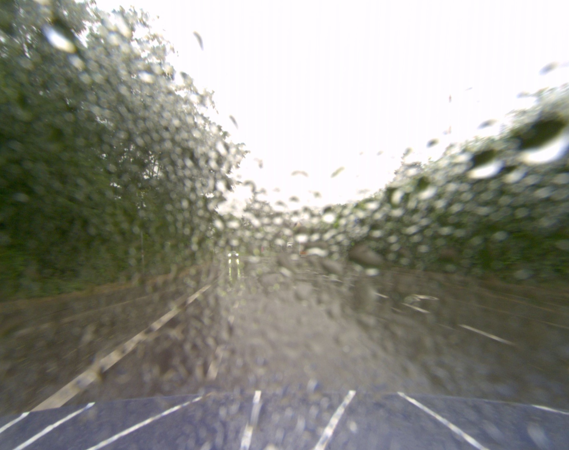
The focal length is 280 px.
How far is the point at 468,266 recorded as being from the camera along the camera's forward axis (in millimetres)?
10816

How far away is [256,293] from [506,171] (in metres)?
8.38

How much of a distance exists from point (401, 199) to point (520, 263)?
6941 millimetres

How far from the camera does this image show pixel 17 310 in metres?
6.24

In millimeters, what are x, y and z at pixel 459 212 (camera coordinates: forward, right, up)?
(11076, 6396, 410)

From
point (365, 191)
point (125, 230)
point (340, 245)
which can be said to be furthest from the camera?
point (340, 245)

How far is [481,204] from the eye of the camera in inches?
387

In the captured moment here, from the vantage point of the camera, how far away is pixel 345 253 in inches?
973

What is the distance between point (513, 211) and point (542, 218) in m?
0.85

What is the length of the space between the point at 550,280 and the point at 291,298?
268 inches

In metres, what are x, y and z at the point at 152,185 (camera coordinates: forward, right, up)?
(16.93, -8.30, 2.40)

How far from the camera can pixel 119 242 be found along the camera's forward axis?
11.2m

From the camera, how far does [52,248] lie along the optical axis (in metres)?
8.16

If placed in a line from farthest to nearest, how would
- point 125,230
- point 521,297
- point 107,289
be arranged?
1. point 125,230
2. point 107,289
3. point 521,297

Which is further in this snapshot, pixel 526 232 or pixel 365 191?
pixel 365 191

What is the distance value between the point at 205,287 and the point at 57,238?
5730 mm

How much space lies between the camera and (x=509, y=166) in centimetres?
869

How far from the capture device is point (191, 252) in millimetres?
21945

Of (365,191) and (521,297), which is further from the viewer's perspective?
(365,191)

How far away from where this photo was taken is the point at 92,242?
9473mm

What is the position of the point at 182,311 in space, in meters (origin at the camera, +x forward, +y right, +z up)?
(7.31, -2.86, -2.39)

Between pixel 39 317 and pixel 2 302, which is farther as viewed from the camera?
pixel 2 302

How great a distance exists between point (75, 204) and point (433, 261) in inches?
556
